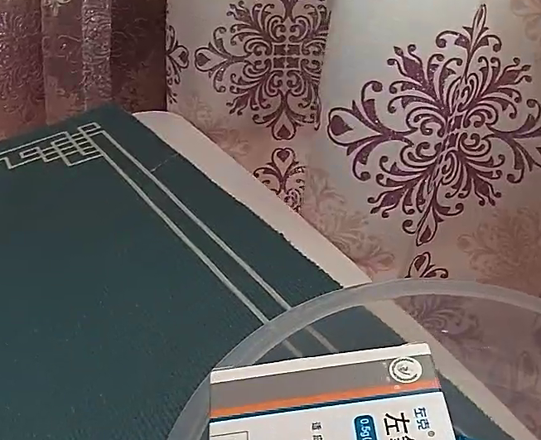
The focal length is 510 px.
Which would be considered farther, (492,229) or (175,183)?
(175,183)

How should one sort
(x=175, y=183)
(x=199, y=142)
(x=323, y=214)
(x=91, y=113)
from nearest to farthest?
1. (x=323, y=214)
2. (x=175, y=183)
3. (x=199, y=142)
4. (x=91, y=113)

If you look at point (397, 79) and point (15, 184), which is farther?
point (15, 184)

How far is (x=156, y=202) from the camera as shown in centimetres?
31.4

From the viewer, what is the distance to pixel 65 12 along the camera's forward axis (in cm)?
41.3

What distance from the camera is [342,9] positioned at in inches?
9.12

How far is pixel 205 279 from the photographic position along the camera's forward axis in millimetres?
251

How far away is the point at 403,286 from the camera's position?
0.658 feet

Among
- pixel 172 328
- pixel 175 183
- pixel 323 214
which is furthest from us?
pixel 175 183

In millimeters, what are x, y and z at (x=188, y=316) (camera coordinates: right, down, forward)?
(-38, 43, 229)

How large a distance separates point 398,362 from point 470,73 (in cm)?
17.3

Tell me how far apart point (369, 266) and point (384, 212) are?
0.036 meters

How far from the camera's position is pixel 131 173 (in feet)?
1.132

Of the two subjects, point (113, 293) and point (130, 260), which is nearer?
point (113, 293)

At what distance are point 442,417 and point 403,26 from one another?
0.175 metres

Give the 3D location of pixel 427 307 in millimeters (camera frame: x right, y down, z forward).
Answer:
(65, 35, 202)

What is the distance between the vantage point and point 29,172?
353 mm

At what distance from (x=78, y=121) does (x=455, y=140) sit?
0.317 metres

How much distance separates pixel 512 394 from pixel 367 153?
137 millimetres

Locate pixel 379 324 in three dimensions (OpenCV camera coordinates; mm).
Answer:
(44, 41, 198)

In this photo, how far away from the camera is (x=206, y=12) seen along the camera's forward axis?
376 millimetres

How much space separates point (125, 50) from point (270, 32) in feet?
0.538

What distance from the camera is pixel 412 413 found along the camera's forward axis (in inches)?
5.03
